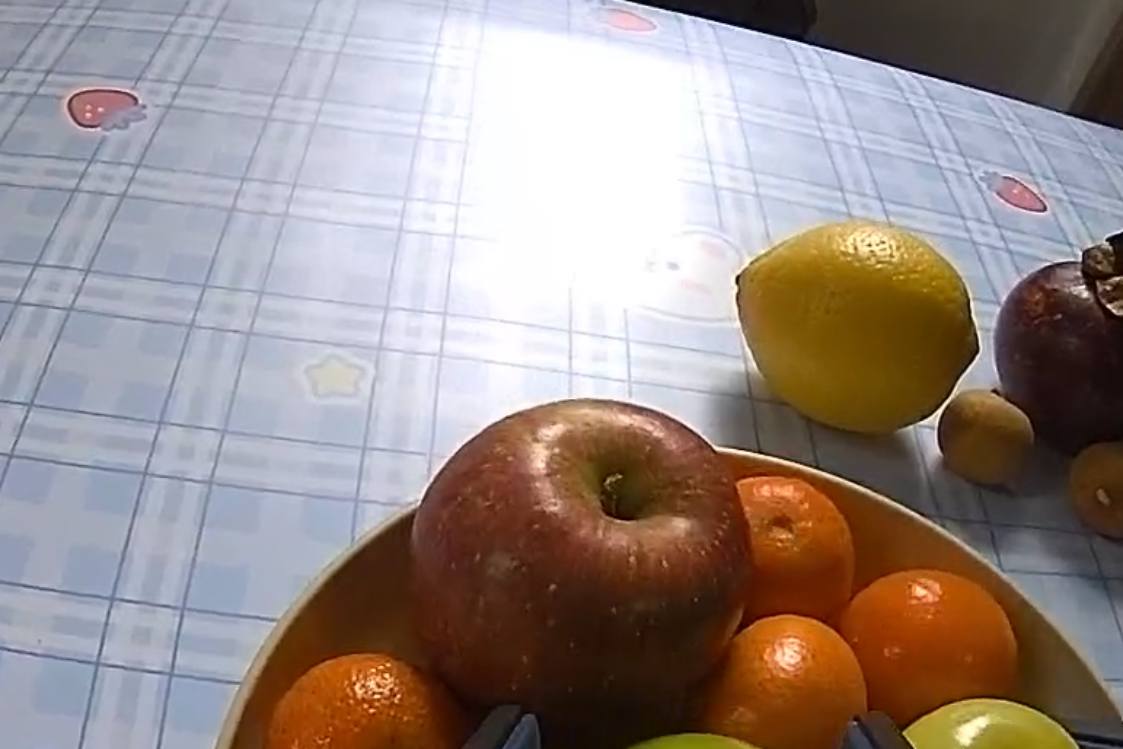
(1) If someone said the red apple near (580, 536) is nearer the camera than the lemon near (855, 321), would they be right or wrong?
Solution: right
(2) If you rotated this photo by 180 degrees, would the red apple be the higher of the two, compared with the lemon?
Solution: yes
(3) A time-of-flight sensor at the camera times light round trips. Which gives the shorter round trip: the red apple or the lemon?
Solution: the red apple
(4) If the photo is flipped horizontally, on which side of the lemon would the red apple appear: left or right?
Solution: right
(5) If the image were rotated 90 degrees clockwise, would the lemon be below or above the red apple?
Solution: below
